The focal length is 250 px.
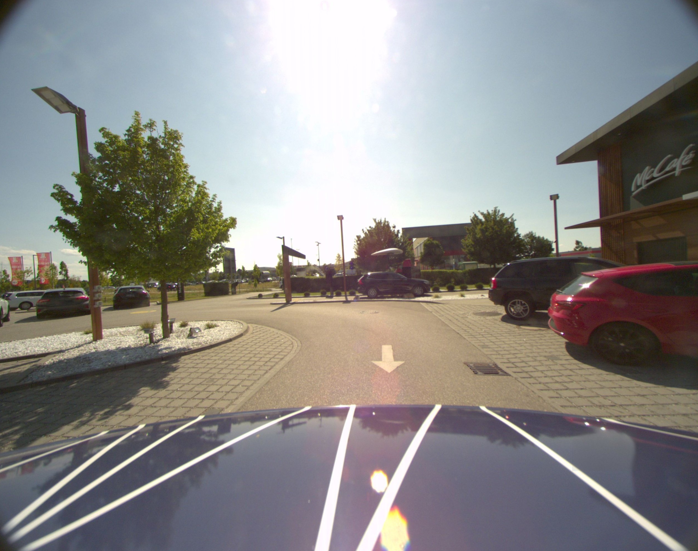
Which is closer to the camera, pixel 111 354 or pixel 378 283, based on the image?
pixel 111 354

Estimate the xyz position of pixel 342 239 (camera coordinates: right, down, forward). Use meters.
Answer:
(-0.43, -2.69, 19.20)

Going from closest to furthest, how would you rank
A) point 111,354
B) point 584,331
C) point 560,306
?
point 584,331 < point 560,306 < point 111,354

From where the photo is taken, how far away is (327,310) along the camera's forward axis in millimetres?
11317

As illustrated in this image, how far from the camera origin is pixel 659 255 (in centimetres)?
1350

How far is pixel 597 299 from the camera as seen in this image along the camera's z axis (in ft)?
12.4

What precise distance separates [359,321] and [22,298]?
89.8 feet

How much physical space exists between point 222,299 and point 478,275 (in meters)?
22.6

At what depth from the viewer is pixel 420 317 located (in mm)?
9021

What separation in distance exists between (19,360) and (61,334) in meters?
4.12

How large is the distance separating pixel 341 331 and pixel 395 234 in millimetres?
18118

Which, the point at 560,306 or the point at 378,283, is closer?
the point at 560,306

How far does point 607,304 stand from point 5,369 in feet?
36.0

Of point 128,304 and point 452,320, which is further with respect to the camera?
point 128,304

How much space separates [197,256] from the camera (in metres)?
5.51

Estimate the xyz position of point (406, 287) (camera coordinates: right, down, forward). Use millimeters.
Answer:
(3570, 785, 15586)

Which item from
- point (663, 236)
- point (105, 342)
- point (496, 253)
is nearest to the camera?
point (105, 342)

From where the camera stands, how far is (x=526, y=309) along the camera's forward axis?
6.69 meters

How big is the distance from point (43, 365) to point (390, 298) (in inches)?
559

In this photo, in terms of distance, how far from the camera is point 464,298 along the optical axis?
1255cm

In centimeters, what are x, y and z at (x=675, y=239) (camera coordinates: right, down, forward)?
(1674, -183, 1263)

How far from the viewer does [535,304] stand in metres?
6.56

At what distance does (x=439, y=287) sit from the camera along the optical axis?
71.5 ft
